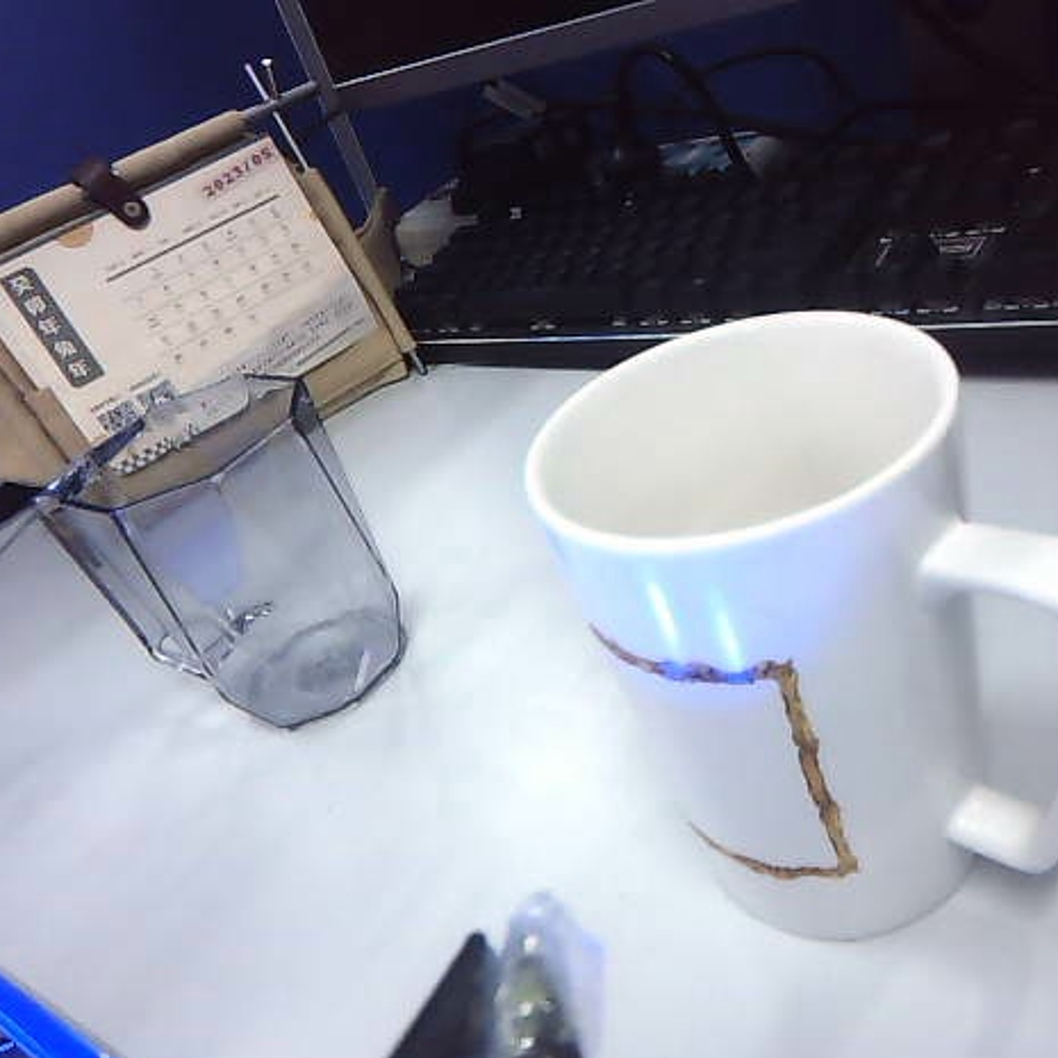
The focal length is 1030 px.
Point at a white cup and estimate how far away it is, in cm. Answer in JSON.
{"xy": [765, 615], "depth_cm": 17.3}
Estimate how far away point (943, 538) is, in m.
0.176
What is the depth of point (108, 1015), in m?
0.285
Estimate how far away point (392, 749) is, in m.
0.337
